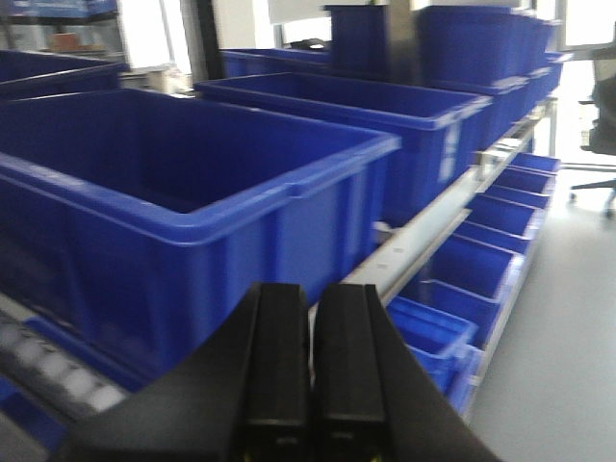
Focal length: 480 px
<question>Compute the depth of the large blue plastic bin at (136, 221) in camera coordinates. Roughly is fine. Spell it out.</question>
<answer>Thirty-one centimetres.</answer>
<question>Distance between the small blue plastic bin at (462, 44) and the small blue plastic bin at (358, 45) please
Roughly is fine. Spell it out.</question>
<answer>Twenty-six centimetres.</answer>
